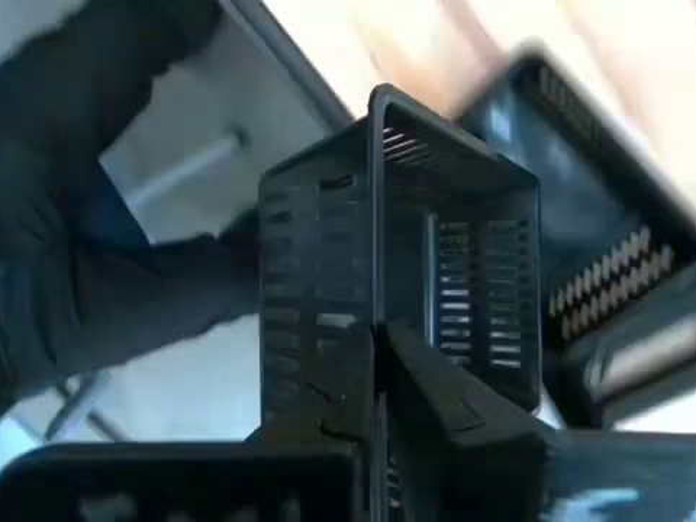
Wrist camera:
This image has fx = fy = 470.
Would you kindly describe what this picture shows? A black slotted plastic basket is seen up close in front of the gripper, with another dark slotted container on a pale surface and a person's dark-clothed legs to the left.
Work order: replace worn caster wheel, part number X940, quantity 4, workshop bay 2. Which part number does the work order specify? Part number X940
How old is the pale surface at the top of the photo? Its age cannot be determined from the photo.
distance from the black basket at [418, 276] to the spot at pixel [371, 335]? Taking depth into account, the black basket at [418, 276] and the spot at pixel [371, 335] are 12.6 cm apart.
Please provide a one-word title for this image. Baskets
